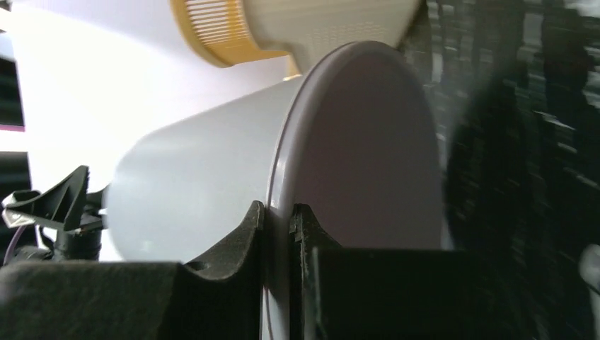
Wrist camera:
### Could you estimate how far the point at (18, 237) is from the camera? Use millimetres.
The camera is 456 mm from the point at (18, 237).

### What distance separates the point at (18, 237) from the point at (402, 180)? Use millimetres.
approx 557 mm

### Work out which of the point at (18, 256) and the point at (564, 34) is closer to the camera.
The point at (564, 34) is closer.

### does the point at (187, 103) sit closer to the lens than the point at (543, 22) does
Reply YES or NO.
NO

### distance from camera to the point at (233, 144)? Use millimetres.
Close to 157 mm.

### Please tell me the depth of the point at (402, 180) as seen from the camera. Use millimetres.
Roughly 218 mm.

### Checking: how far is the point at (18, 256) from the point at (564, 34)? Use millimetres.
Best guess: 643 mm.

